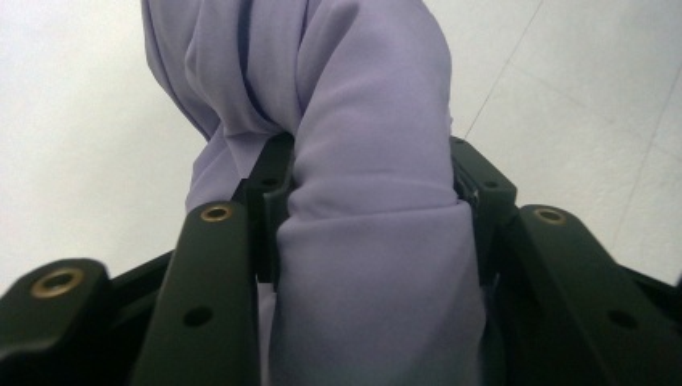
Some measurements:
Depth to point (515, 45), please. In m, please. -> 0.206 meters
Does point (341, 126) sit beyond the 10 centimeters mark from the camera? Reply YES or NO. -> NO
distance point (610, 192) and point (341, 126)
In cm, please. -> 17.9 centimeters
